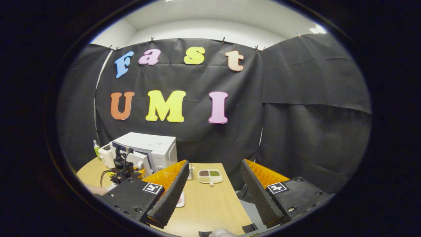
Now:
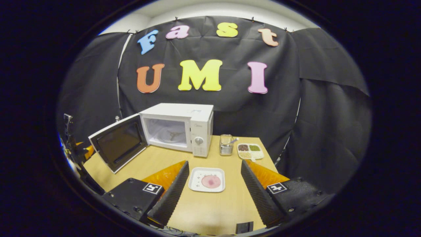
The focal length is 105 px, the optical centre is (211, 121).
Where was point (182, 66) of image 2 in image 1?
[149, 96]
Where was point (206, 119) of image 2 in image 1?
[163, 153]
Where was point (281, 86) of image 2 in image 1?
[242, 113]
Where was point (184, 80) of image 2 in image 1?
[150, 111]
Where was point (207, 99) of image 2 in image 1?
[171, 130]
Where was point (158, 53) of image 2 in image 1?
[130, 79]
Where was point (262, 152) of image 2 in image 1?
[221, 177]
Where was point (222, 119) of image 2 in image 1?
[185, 148]
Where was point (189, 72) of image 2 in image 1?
[155, 103]
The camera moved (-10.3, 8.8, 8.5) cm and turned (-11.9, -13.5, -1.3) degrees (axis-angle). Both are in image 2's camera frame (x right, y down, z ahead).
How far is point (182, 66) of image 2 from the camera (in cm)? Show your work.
Match in image 1: (149, 96)
Lens distortion: too large to triangulate
Depth ≈ 73.1 cm
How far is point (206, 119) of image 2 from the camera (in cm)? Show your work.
Match in image 1: (163, 153)
Lens distortion: too large to triangulate
Depth ≈ 47.4 cm
